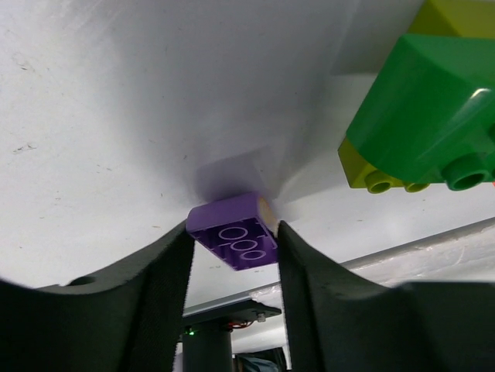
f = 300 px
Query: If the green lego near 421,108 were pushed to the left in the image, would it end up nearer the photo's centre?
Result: Yes.
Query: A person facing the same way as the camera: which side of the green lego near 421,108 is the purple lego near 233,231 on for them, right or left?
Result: Left.
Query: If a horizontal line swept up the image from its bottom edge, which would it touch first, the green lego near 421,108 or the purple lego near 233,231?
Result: The purple lego.
